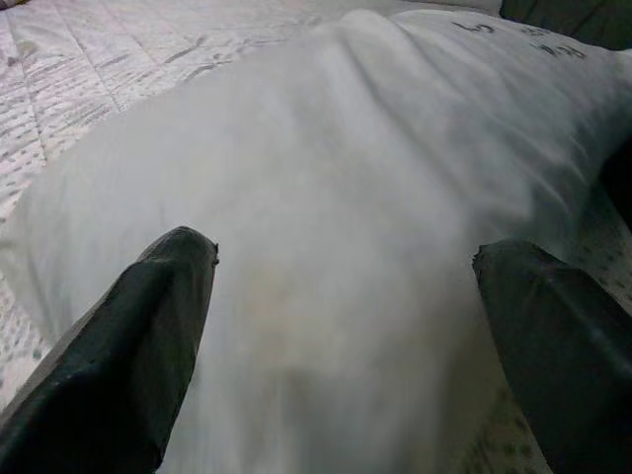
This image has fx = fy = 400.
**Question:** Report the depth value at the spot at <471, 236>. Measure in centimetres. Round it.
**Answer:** 16 centimetres

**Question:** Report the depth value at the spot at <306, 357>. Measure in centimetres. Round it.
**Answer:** 13 centimetres

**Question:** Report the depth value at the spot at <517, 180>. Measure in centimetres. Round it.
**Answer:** 20 centimetres

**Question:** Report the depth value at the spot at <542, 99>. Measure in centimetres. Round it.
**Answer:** 27 centimetres

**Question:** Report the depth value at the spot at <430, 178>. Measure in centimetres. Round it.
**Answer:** 17 centimetres

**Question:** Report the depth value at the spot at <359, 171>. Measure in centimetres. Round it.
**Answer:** 18 centimetres

